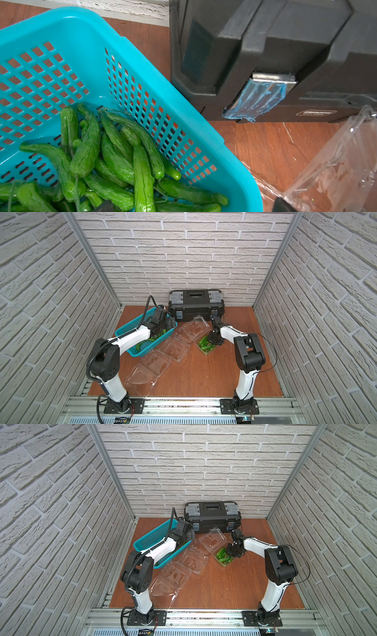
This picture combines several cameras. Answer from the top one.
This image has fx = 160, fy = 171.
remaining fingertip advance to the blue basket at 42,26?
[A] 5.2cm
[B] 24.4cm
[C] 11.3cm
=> C
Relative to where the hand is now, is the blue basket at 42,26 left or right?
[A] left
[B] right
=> A
